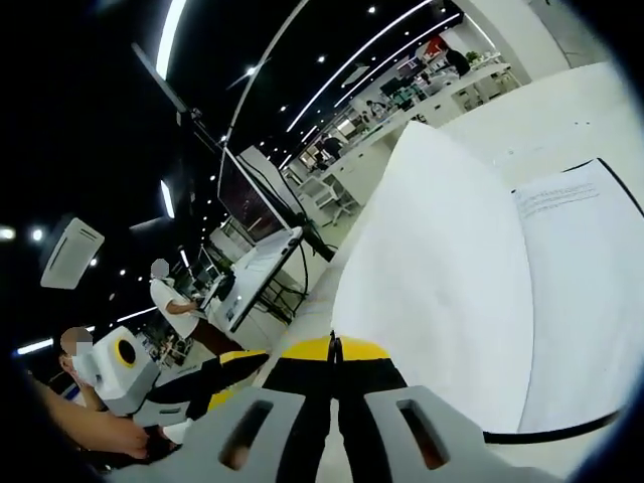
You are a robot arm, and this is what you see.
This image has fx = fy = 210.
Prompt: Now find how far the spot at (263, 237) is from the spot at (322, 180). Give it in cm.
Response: 263.2 cm

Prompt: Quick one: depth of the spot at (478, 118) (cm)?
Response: 51.8 cm

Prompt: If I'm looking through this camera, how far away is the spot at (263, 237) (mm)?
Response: 590 mm

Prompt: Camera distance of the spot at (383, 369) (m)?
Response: 0.075 m

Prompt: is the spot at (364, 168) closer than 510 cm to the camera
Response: yes

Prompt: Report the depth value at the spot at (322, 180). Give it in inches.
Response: 119.9 in

